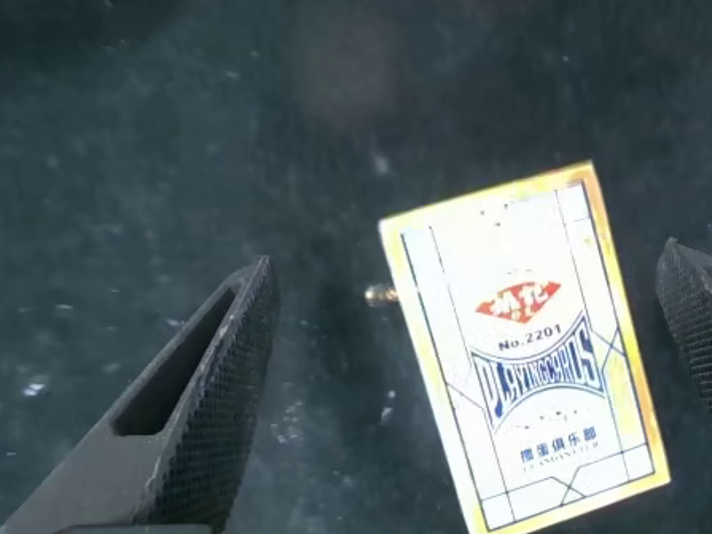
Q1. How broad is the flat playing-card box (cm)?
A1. about 6.1 cm

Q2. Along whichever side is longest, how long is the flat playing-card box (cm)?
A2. about 9.6 cm

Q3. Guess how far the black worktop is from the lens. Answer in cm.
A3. about 14.1 cm

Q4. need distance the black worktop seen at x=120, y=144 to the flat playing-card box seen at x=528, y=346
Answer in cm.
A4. about 12.5 cm

